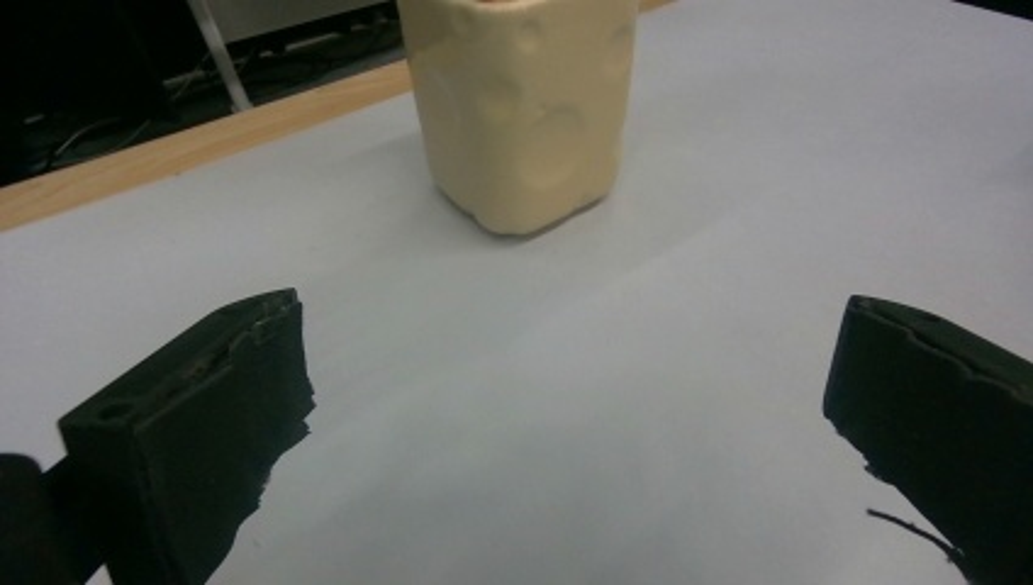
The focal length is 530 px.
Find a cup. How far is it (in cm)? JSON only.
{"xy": [525, 110], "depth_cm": 20.9}
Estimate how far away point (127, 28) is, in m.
1.21
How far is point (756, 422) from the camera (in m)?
0.19
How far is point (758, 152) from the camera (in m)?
0.31
